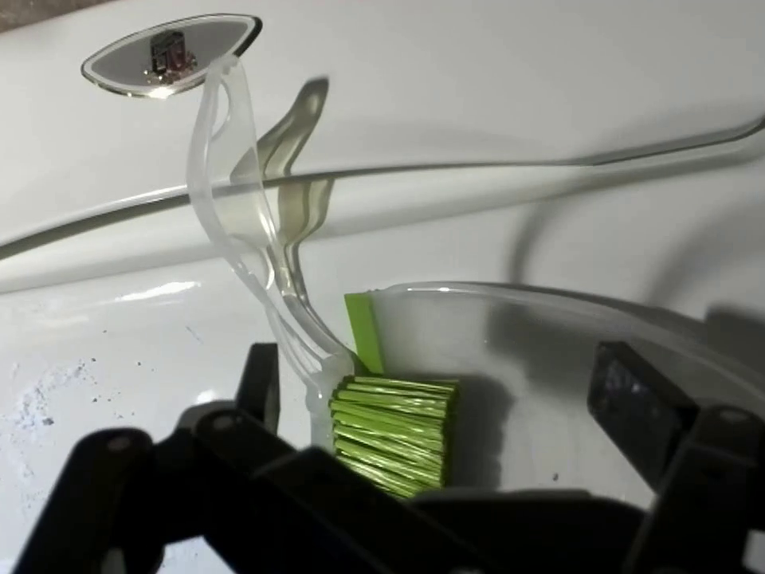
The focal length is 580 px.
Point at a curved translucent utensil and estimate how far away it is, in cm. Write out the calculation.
Location: (224, 172)
Endpoints: (202, 98), (330, 433)
Size in pixels = √((330 - 202)² + (433 - 98)²) = 359 px
Physical size ≈ 17.1 cm
Depth = focal length · physical size / size in pixels = 580 · 17.1 / 359 = 27.6 cm
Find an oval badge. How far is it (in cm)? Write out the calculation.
Location: (153, 64)
Endpoints: (95, 83), (260, 28)
Size in pixels = √((260 - 95)² + (83 - 28)²) = 174 px
Physical size ≈ 8.8 cm
Depth = focal length · physical size / size in pixels = 580 · 8.8 / 174 = 29.3 cm
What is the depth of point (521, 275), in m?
0.25
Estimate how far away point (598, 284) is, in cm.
24.0
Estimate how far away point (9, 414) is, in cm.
31.3
